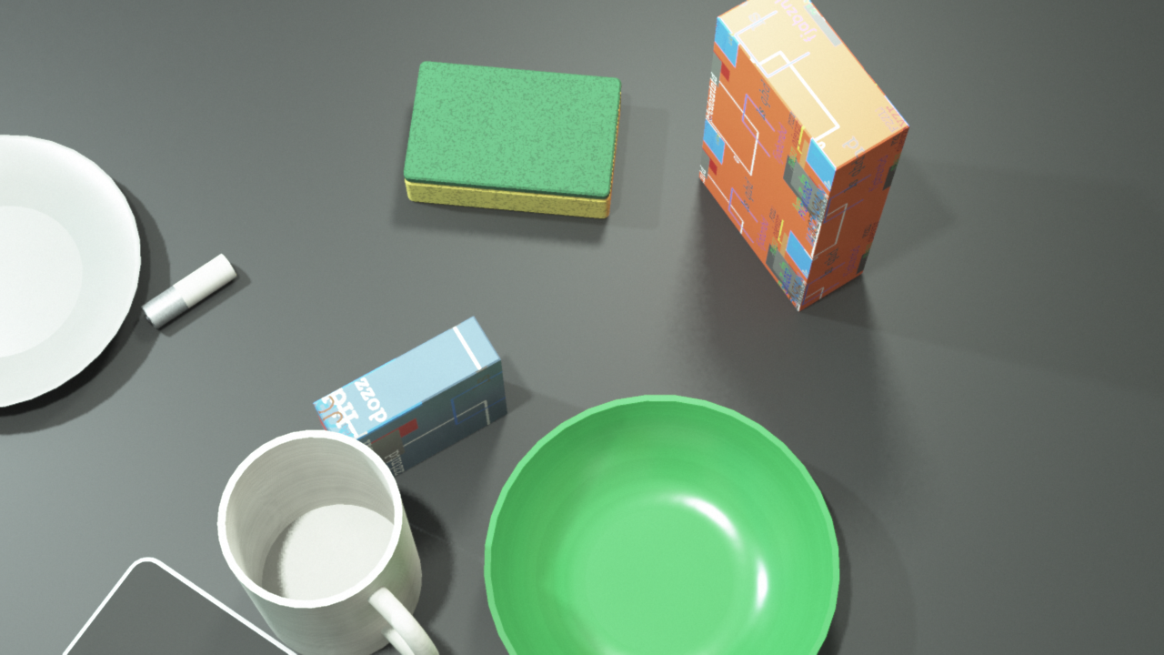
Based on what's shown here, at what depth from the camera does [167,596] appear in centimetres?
95.4

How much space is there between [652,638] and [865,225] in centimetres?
22.8

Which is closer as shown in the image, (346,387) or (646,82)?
(346,387)

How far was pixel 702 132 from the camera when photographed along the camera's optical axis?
105.7 cm

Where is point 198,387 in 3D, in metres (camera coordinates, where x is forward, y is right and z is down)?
(1.003, -0.198, 0.031)

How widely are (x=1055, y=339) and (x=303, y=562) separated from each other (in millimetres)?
402

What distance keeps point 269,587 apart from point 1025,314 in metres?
0.413

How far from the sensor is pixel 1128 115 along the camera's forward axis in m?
1.060

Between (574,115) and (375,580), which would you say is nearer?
(375,580)

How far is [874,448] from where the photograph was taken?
3.246 feet

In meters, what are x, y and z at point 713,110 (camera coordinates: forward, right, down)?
(0.968, 0.065, -0.108)

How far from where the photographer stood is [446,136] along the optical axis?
1024 millimetres

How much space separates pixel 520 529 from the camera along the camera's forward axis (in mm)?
950

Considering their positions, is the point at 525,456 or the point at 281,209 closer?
the point at 525,456

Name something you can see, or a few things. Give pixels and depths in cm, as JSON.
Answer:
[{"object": "box", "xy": [797, 145], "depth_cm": 88.9}, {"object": "mug", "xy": [324, 545], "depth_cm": 96.7}]

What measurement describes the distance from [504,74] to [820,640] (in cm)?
34.5

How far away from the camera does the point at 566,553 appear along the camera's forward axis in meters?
0.964

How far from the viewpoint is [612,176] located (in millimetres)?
1030
